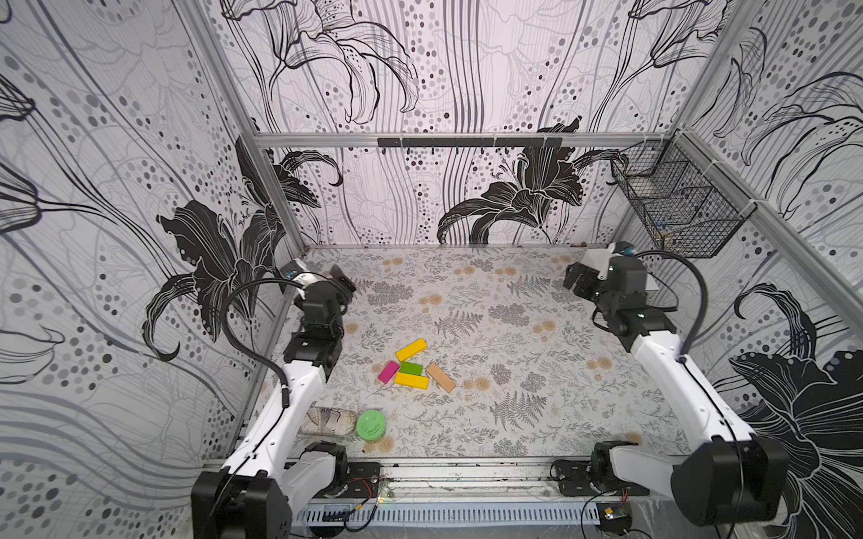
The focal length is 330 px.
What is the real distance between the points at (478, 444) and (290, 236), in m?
0.932
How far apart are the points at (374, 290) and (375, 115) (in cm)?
53.4
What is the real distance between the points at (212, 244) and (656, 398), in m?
1.196
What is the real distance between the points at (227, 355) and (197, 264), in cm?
26.0
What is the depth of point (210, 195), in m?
0.782
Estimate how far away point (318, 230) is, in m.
1.221
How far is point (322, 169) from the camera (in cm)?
103.1
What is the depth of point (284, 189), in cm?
107.9
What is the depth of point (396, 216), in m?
1.176
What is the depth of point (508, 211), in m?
1.163
